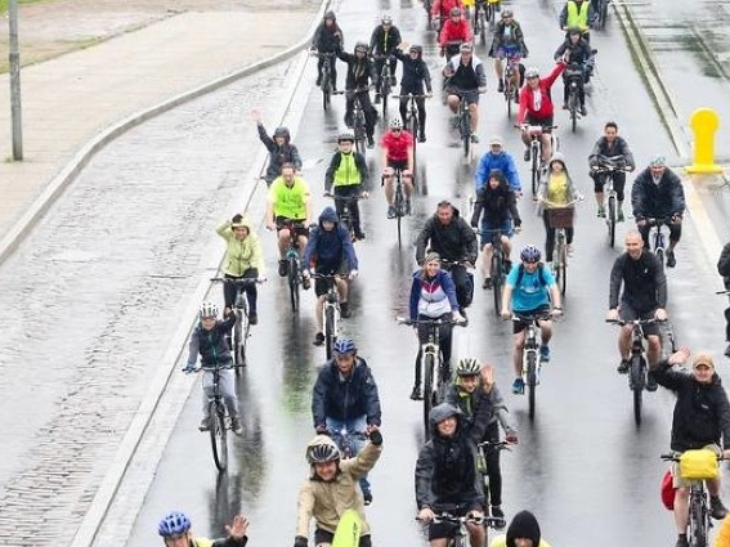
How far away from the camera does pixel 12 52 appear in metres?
35.4

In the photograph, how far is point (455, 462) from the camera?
55.7 feet

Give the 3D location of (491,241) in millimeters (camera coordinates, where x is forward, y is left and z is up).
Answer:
(27182, -1458, 372)

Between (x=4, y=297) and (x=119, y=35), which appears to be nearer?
(x=4, y=297)

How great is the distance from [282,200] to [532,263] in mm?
4837

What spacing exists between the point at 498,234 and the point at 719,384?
8660 millimetres

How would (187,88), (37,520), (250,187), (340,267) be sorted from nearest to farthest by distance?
(37,520) → (340,267) → (250,187) → (187,88)

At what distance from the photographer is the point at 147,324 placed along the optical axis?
26.9m

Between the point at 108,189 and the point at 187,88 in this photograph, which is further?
the point at 187,88

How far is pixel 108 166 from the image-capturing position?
3574 cm

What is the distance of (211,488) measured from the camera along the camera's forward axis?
2111 cm

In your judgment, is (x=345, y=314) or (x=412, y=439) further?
(x=345, y=314)

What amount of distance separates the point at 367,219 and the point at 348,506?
15.4 meters

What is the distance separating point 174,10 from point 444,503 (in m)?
35.1

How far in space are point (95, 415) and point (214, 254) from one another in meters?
6.83

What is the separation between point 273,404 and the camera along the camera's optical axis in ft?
77.7

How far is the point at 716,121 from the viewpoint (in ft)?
113

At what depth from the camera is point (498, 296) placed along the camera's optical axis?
27268 millimetres

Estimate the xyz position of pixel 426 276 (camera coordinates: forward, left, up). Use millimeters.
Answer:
(22712, -596, -25)

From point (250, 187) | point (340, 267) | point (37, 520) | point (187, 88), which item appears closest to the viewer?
point (37, 520)

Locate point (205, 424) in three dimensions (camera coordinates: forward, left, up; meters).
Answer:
(21.31, 1.44, -1.36)

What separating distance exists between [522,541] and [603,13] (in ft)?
107

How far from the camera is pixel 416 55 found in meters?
35.3
